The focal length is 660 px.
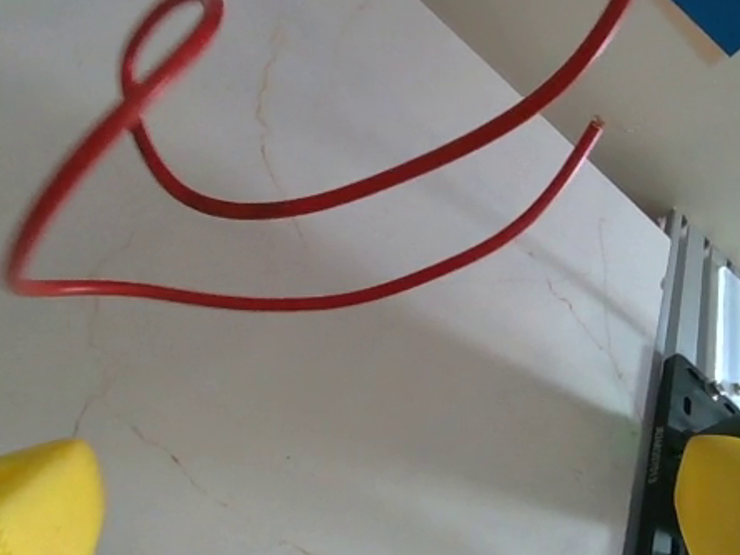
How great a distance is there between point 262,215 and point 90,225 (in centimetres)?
8.0

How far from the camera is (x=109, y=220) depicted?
0.872 feet

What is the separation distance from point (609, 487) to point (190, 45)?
319 mm

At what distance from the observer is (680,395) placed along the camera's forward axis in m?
0.421

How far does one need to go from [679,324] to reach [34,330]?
1.435 ft

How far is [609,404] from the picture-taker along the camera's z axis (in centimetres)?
38.8

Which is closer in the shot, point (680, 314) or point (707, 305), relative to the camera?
point (680, 314)

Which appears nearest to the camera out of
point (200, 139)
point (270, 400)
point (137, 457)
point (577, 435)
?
point (137, 457)

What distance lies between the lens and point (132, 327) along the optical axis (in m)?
0.247

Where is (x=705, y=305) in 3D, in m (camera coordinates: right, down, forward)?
(0.275, 0.023, 0.534)

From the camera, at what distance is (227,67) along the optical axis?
0.357 m

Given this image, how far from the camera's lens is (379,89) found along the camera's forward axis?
0.434 meters

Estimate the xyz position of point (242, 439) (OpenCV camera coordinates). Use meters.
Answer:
(-0.047, 0.060, 0.249)

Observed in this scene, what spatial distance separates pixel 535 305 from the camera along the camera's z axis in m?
0.400

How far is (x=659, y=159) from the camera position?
59.7 centimetres

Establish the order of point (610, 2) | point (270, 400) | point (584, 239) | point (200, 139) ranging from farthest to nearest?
1. point (610, 2)
2. point (584, 239)
3. point (200, 139)
4. point (270, 400)

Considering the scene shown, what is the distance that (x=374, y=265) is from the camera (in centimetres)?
33.9

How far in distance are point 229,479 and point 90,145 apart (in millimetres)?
152

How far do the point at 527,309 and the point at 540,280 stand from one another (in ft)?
0.110

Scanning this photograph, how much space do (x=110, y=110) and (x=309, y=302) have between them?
0.126 metres

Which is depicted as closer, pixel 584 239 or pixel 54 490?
pixel 54 490

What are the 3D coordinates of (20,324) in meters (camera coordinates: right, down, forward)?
(-0.119, 0.016, 0.225)

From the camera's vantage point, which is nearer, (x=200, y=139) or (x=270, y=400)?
(x=270, y=400)
